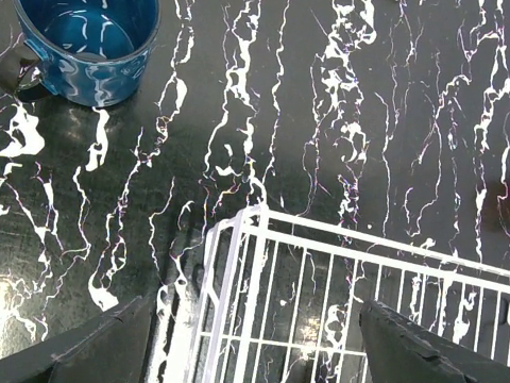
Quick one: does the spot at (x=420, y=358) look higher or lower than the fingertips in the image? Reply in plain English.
The spot at (x=420, y=358) is lower in the image.
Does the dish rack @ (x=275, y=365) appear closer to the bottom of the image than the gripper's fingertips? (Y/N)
Y.
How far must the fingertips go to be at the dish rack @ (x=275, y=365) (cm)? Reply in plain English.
Straight-line range from the fingertips to the dish rack @ (x=275, y=365): 24.9 cm.
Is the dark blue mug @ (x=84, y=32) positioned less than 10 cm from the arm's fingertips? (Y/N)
N.
